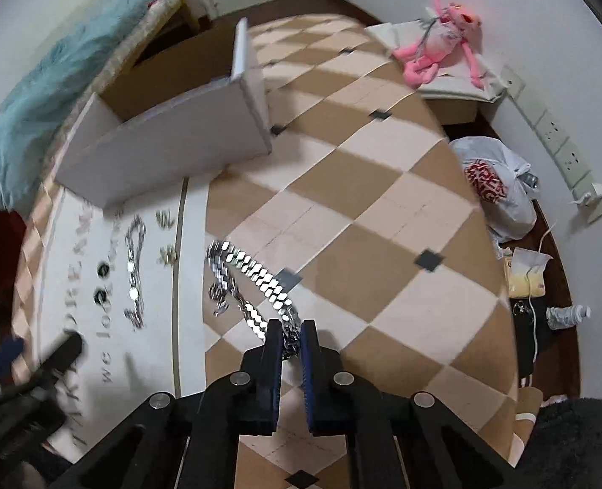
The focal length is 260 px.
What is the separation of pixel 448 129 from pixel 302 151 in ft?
2.323

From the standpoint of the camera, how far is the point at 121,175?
0.547 ft

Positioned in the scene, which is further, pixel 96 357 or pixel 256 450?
pixel 96 357

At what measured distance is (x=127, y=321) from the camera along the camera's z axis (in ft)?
0.510

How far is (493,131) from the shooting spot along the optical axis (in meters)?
0.581

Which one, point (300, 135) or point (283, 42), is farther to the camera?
point (283, 42)

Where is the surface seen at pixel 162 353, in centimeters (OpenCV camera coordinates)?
(-9.0, 7.0, 14.3)

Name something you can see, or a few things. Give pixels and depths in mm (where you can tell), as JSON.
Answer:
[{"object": "pink plush toy", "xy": [441, 37]}, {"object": "thinner silver chain", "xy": [134, 265]}, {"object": "thick silver chain", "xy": [254, 276]}, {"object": "white mat", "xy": [81, 269], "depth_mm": 183}, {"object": "checked brown-and-cream tabletop", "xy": [377, 227], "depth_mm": 150}, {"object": "open white box", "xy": [166, 143], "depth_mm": 152}]

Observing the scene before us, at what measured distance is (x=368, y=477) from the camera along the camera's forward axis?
3.6cm

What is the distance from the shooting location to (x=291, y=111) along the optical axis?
199 millimetres

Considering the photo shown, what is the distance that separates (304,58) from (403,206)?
204 mm

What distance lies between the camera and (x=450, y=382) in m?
0.110

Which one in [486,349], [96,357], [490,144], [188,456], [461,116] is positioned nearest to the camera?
[188,456]

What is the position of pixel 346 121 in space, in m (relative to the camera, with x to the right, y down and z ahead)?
(0.036, -0.096, 0.184)

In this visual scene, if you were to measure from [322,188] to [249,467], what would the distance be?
0.594 ft

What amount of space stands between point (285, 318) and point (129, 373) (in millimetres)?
125

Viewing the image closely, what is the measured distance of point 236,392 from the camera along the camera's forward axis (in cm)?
6.5

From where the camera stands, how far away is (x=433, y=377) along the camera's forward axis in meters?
0.114
